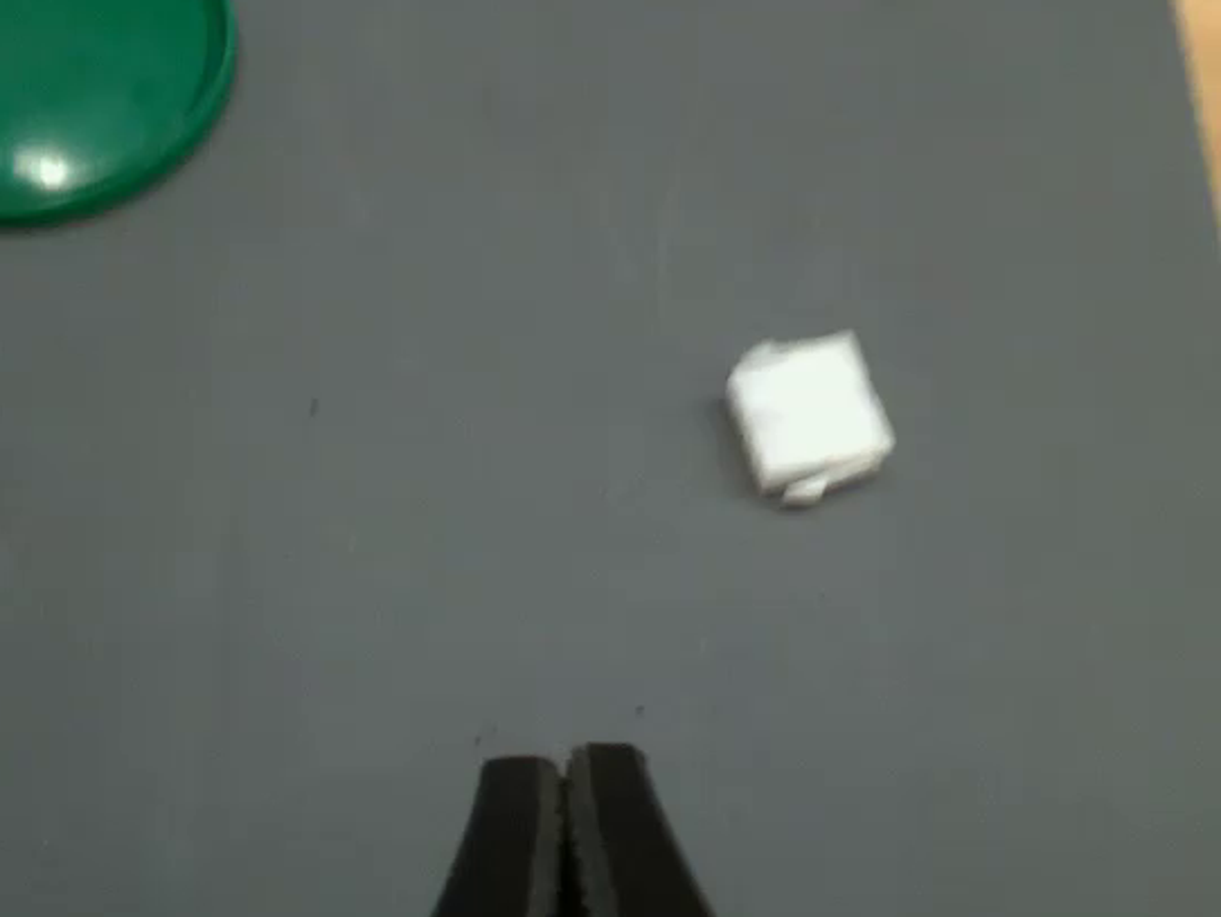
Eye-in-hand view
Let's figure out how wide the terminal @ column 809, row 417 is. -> 2.6cm
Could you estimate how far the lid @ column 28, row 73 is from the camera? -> About 29.3cm from the camera.
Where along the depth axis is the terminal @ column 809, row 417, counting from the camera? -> 25.5cm or so.
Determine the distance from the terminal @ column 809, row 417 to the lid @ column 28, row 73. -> Somewhere around 17.9cm.
